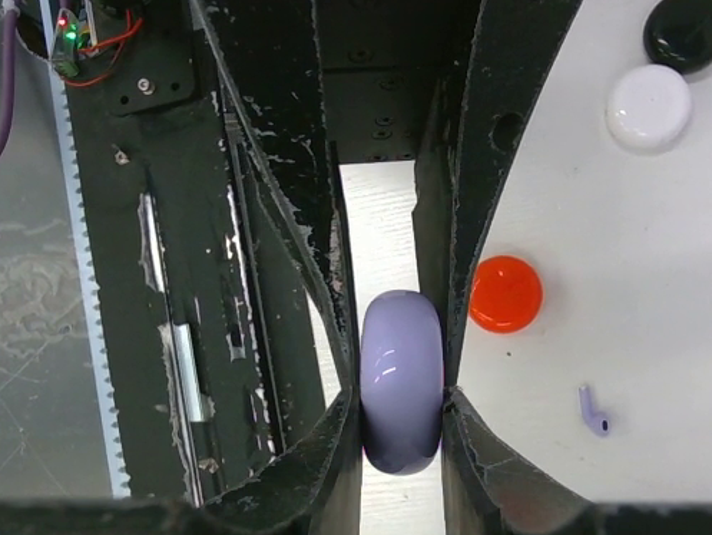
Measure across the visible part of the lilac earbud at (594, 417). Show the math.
Physical size ≈ 3.0 cm
Edge pixels: (579, 391), (604, 434)
Apparent size = √((604 − 579)² + (434 − 391)²) = 50 px
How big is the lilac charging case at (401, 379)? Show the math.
Physical size ≈ 4.6 cm
Edge pixels: (401, 291), (401, 474)
Apparent size = 474 − 291 = 183 px
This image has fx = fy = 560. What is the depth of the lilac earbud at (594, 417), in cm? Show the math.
Depth = focal length × physical size / apparent size = 560 × 3.0 / 50 = 33.6 cm
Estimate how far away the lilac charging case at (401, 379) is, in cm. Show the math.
Depth = focal length × physical size / apparent size = 560 × 4.6 / 183 = 14.1 cm
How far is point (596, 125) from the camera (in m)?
0.356
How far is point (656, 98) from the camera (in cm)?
33.3
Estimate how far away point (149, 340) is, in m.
0.398
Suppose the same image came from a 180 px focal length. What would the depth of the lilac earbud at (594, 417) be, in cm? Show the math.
Depth = focal length × physical size / apparent size = 180 × 3.0 / 50 = 10.8 cm
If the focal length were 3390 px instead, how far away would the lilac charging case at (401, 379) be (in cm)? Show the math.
Depth = focal length × physical size / apparent size = 3390 × 4.6 / 183 = 85.2 cm
